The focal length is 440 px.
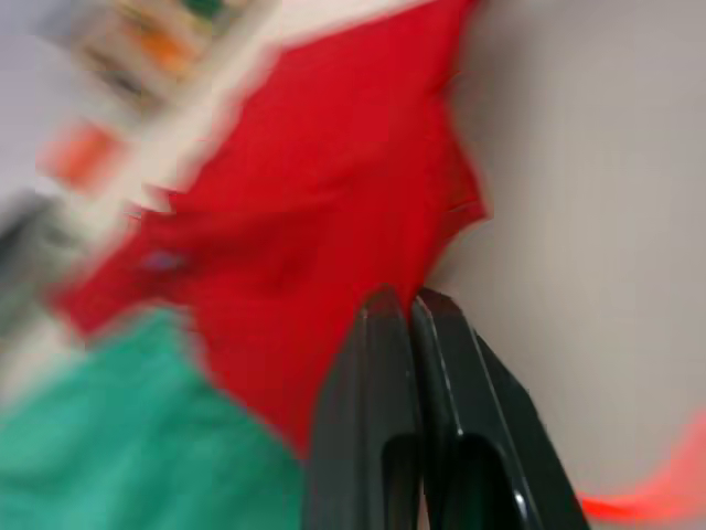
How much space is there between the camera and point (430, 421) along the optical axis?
6.2 centimetres

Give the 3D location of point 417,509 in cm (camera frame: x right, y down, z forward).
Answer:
(0.9, 3.3, 5.8)

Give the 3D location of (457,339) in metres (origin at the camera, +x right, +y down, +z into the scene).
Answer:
(0.017, 0.012, 0.069)

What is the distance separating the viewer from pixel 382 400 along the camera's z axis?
0.197 feet

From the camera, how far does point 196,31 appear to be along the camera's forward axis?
525mm

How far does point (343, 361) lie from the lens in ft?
0.221

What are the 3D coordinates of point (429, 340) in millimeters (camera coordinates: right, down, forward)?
(12, 12, 69)

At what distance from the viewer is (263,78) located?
0.343 meters

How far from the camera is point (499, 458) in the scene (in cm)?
5.5

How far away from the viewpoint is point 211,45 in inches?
21.22

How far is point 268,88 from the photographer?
325mm

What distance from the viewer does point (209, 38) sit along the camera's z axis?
534 mm
